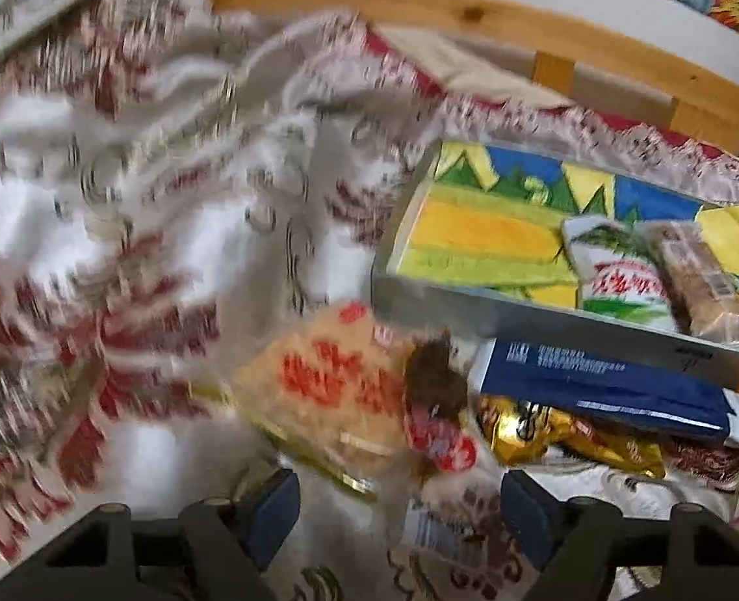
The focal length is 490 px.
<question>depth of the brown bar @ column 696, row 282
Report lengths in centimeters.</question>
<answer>25.6 centimeters</answer>
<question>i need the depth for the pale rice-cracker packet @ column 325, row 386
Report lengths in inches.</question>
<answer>6.7 inches</answer>
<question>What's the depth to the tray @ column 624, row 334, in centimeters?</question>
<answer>23.1 centimeters</answer>
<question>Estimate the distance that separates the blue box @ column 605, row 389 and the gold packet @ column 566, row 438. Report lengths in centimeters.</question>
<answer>3.3 centimeters</answer>
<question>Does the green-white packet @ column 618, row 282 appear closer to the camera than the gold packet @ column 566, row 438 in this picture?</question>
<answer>No</answer>
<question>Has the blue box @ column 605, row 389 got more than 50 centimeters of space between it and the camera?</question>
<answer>No</answer>
